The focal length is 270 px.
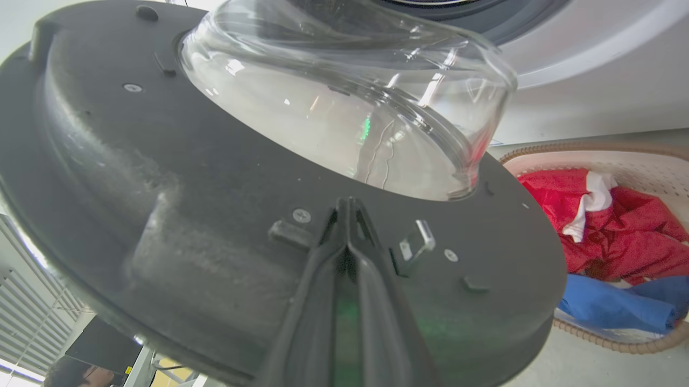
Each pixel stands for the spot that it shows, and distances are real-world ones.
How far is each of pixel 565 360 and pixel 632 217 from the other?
259 millimetres

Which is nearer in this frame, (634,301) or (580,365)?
(634,301)

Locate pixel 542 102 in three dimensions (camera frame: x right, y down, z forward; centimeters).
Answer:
(29.8, -13.1, 38.5)

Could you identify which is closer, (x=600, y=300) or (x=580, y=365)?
(x=600, y=300)

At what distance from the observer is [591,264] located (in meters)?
0.389

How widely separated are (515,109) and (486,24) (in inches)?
6.58

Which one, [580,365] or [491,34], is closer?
[491,34]

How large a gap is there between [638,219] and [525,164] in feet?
0.548

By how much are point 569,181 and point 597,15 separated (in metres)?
0.246

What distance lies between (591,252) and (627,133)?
0.186m

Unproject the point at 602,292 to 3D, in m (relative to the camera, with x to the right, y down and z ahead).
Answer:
(0.287, 0.112, 0.278)

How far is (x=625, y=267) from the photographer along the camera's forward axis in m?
0.353

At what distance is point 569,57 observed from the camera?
0.301 m

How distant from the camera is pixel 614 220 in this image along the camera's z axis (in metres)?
0.376

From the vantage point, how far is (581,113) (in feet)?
1.239

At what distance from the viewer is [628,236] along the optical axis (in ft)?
1.172

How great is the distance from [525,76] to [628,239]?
27.6 cm

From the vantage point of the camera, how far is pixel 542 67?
33.3 centimetres

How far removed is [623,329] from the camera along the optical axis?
0.277m

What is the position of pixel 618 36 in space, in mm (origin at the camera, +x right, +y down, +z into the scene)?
(279, -156, 248)

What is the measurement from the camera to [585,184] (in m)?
0.382
